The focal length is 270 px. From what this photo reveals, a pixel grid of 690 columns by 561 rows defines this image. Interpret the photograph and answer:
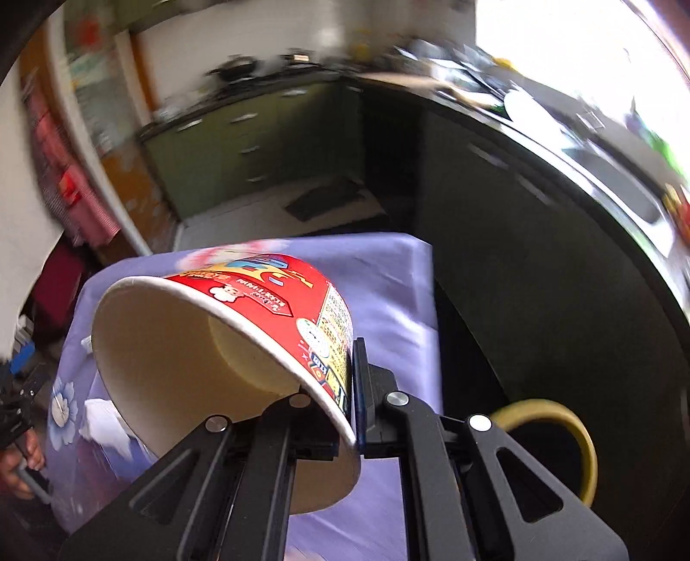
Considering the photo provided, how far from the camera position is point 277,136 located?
1.443 metres

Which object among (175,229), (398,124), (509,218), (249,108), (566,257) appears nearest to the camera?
(566,257)

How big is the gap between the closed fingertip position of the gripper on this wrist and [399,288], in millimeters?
180

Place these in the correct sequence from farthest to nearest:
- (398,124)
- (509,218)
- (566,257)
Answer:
(398,124), (509,218), (566,257)

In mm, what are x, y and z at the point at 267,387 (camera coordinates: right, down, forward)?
(-44, 61, 146)

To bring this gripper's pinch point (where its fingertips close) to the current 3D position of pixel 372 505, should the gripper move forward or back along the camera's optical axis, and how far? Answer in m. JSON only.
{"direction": "forward", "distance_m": 0.034}

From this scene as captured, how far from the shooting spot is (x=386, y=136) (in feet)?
3.502

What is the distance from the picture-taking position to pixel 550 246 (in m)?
0.456

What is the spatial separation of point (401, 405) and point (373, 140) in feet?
4.584

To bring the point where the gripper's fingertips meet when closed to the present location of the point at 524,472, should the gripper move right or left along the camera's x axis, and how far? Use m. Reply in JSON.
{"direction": "right", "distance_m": 0.046}

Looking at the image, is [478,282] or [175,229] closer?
[478,282]

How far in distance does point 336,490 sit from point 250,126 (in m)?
1.711

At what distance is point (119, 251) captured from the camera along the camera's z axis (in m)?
1.040

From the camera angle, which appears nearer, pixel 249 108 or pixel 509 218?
pixel 509 218

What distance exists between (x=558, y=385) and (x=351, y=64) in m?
2.108

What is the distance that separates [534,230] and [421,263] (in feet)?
1.353

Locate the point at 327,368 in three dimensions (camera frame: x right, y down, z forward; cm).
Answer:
(-0.4, 2.6, 7.9)

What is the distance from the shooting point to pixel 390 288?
29.7 cm

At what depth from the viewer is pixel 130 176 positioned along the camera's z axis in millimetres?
1012

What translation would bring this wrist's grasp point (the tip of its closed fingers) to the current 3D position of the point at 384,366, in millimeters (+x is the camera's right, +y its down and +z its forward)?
(39, 42, 116)

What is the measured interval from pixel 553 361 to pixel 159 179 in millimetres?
2130

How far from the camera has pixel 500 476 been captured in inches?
1.61

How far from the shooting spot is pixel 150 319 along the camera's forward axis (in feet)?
0.346

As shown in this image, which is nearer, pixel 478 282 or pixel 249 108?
pixel 478 282

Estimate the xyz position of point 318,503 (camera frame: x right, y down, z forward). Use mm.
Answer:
(-10, 94, 86)

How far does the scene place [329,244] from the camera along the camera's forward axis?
0.325 m

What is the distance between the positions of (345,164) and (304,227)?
1.983 ft
